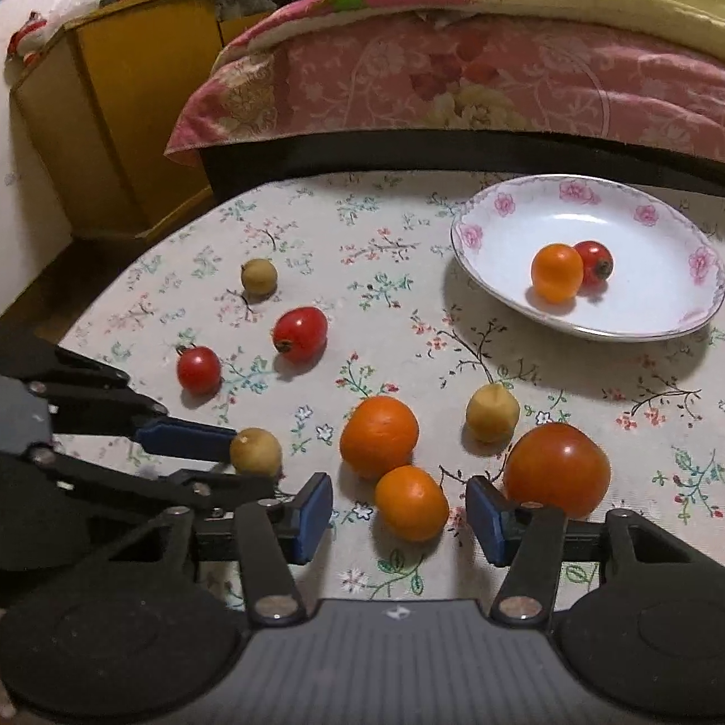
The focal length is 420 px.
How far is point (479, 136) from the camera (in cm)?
32.1
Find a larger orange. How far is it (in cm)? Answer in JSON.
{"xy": [379, 437], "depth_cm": 17.0}
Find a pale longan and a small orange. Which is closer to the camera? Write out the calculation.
Pale longan: at (491, 412), depth ≈ 18.2 cm
Small orange: at (411, 504), depth ≈ 15.3 cm
Compare the depths: 15.3 < 18.2
Closer: small orange
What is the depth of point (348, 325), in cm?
25.7
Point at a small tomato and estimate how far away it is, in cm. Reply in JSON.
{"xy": [594, 262], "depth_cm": 22.3}
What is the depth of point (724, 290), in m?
0.18
